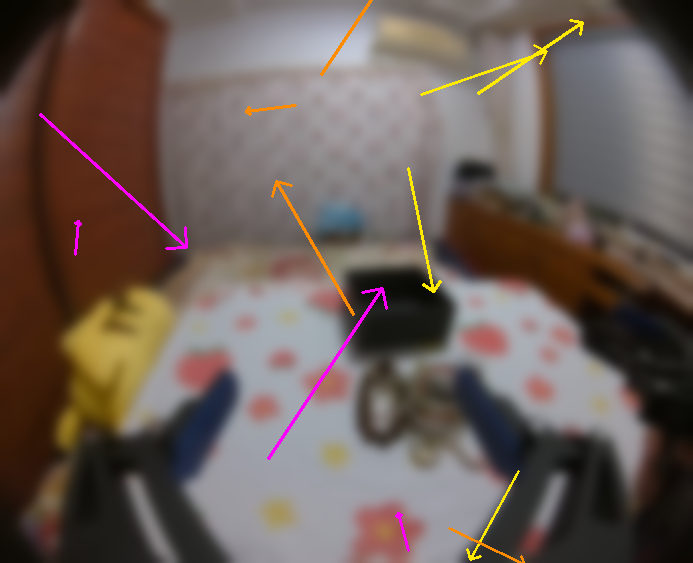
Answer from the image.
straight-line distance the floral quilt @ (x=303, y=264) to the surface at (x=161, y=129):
70.0 inches
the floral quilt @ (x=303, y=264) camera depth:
51.9 inches
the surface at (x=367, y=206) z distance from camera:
85.4 inches
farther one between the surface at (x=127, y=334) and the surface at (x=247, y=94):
The surface at (x=247, y=94)
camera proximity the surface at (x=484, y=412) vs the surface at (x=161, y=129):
The surface at (x=484, y=412)
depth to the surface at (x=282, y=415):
9.6 inches
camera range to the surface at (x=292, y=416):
9.6 inches
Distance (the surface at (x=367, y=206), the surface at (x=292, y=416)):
83.8 inches
